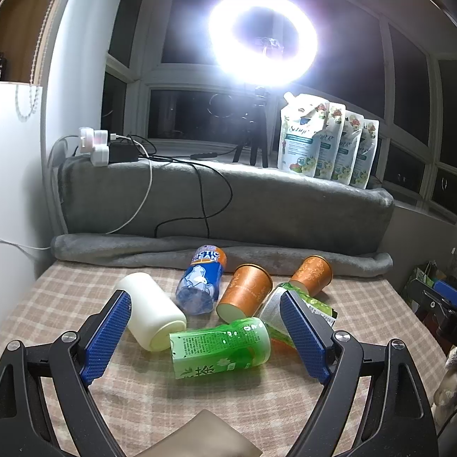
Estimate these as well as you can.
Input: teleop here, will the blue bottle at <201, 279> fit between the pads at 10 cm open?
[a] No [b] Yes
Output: [b]
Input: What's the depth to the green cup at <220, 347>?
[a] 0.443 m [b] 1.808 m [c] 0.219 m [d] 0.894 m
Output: [c]
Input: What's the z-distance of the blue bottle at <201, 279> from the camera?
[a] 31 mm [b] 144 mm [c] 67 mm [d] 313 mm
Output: [d]
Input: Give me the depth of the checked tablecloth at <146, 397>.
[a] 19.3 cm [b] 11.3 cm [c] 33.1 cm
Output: [a]
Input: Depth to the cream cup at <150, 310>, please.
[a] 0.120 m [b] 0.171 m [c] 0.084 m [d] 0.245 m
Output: [d]
